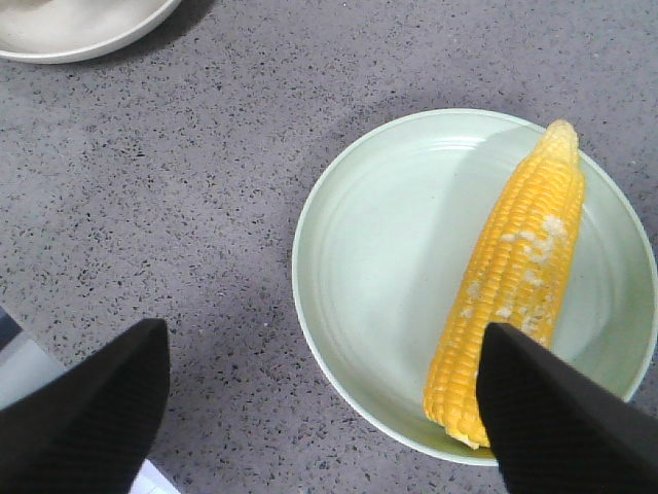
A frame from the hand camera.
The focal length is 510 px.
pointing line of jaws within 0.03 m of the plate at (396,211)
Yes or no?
no
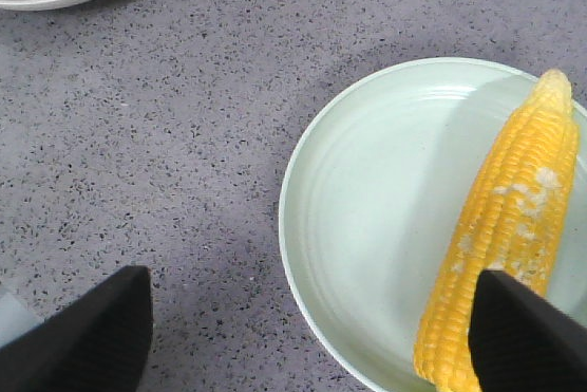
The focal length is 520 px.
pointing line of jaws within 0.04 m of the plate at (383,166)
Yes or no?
no
